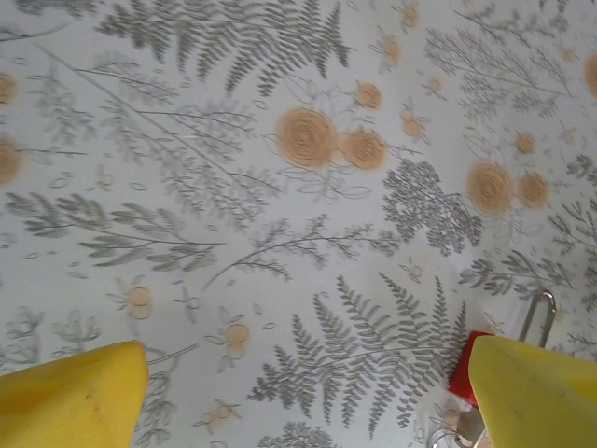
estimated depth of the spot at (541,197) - 288 mm.
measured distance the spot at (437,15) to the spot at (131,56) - 226 mm.
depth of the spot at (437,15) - 281 mm.
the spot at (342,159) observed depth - 243 mm.
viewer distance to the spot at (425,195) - 258 mm.
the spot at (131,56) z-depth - 214 mm.
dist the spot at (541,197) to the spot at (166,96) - 287 mm.
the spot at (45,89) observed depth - 199 mm.
